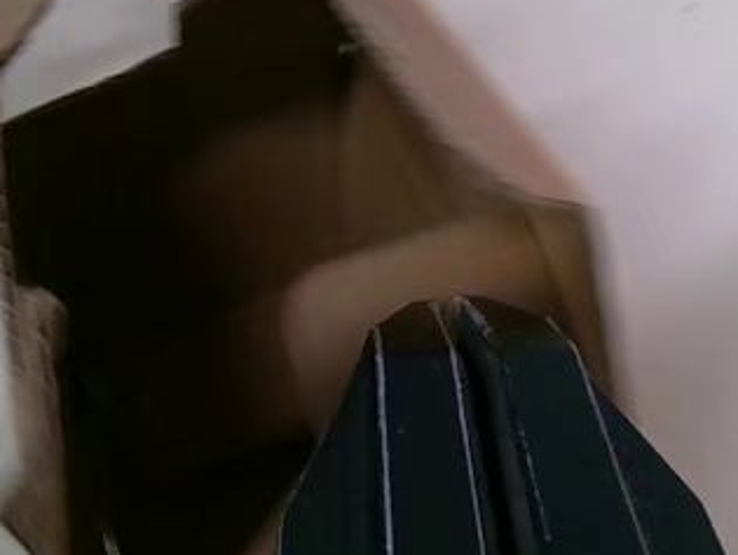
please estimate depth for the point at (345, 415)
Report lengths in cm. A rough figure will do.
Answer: 7 cm
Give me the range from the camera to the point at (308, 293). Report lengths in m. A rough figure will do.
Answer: 0.10 m
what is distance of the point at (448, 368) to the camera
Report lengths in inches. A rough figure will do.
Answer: 3 in
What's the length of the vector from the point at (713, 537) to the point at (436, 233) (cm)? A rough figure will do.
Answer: 5 cm
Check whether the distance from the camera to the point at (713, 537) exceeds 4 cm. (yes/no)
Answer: yes
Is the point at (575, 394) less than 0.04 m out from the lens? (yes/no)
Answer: no
